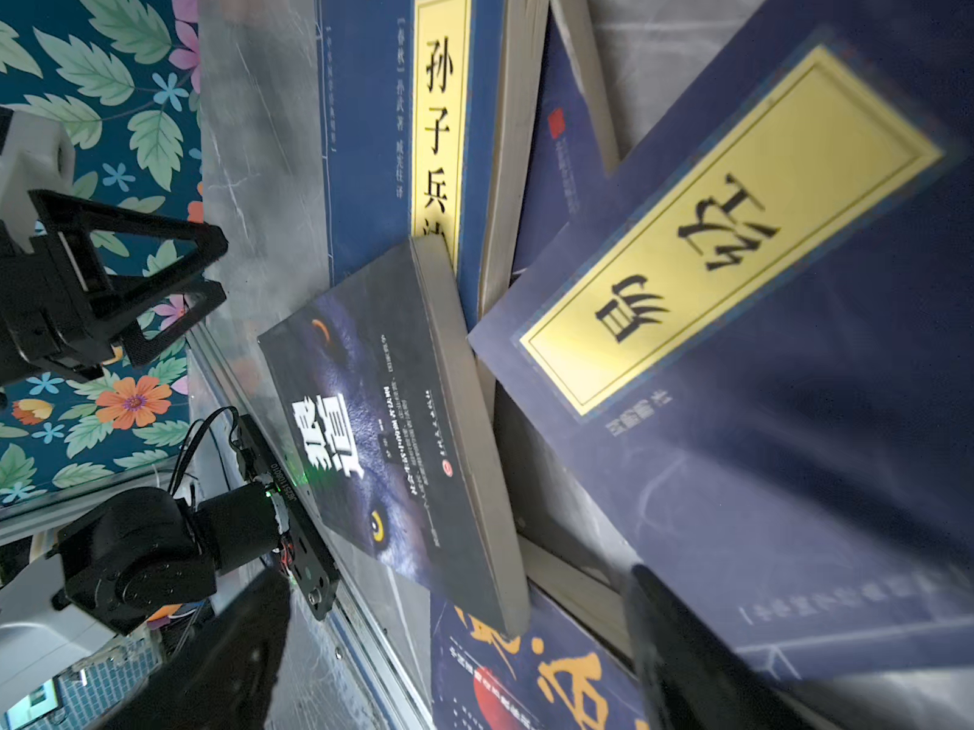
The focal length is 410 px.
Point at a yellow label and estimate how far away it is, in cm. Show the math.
Pixel: (823, 148)
Edges: (679, 182), (763, 285)
Size in pixels = √((763 - 679)² + (285 - 182)²) = 133 px
Actual size ≈ 3.0 cm
Distance = focal length × actual size / size in pixels = 410 × 3.0 / 133 = 9.2 cm
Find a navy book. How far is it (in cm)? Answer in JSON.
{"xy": [747, 343], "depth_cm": 10.3}
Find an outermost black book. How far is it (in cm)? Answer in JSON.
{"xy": [369, 358], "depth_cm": 19.0}
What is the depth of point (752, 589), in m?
0.117
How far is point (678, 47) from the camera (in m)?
0.113
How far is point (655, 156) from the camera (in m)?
0.103
